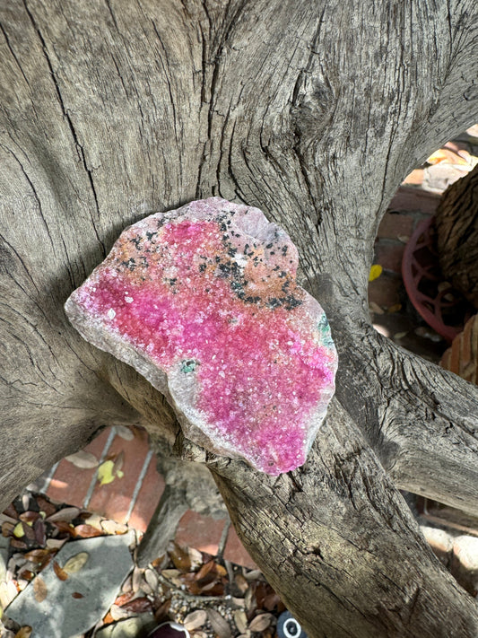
Of the point at <282, 39> and the red brick at pixel <123, 485>, the more distant from the viewpoint is the red brick at pixel <123, 485>.
Seen from the camera, the point at <260, 439> lies at a depth of 91.8 centimetres.
The point at <88, 69> lies at roughly 87.4 centimetres from the camera.
Relative to the camera, the point at <102, 83> sits at a depth of 88.6 centimetres.
